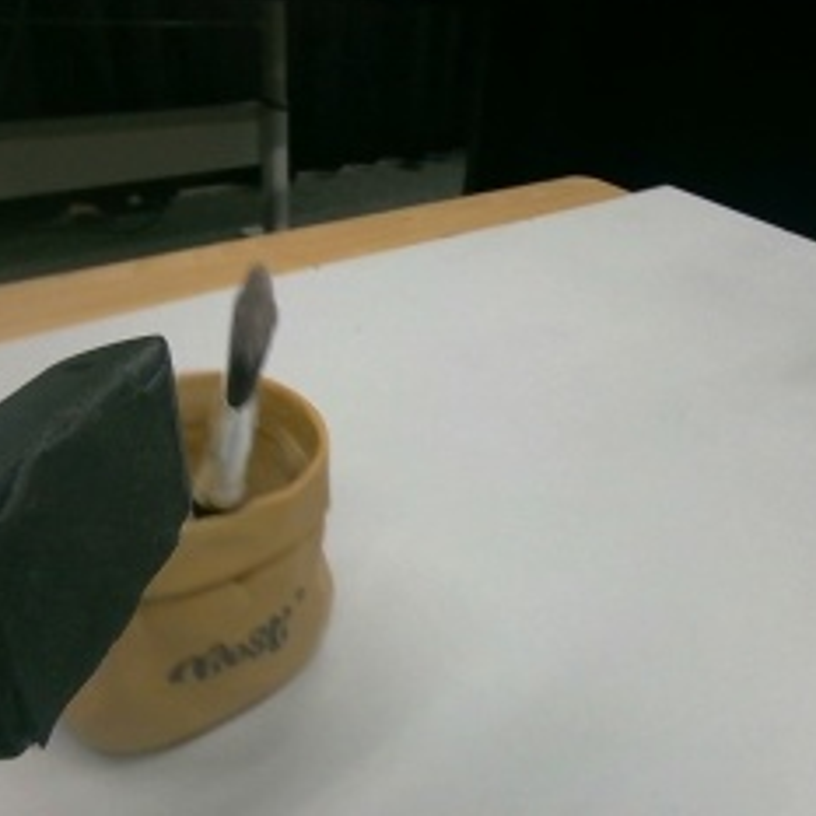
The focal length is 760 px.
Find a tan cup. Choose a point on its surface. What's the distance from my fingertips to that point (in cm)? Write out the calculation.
Where the fingertips would meet: at (520, 363), depth: about 10.8 cm
Tan cup: at (222, 639), depth: about 19.5 cm
Ahead = object depth - fingertip depth = 19.5 - 10.8 = 8.7 cm
Right of the fingertips: about -7.3 cm
Down from the fingertips: about 6.7 cm
Distance = sqrt(ahead^2 + right^2 + down^2) = sqrt(8.7^2 + (-7.3)^2 + 6.7^2) = 13.2 cm
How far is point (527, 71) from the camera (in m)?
1.561
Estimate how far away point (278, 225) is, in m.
1.979
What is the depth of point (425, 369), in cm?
39.8
